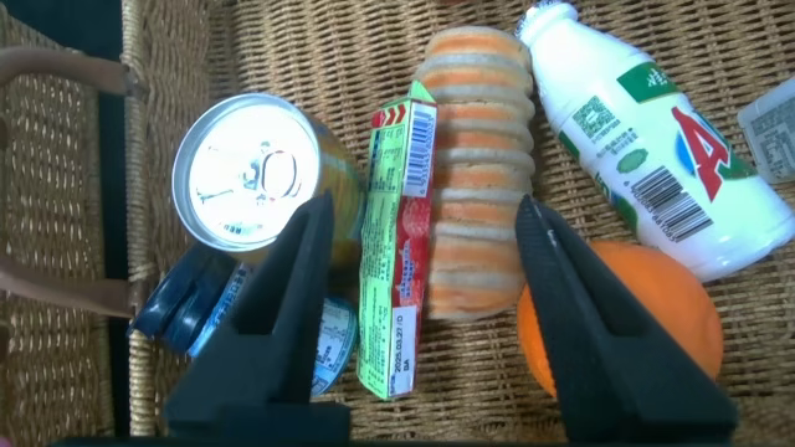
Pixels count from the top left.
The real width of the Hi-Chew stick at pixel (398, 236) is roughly 31 mm.
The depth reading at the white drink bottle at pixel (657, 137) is 165 mm.
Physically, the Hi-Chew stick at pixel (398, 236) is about 129 mm in length.
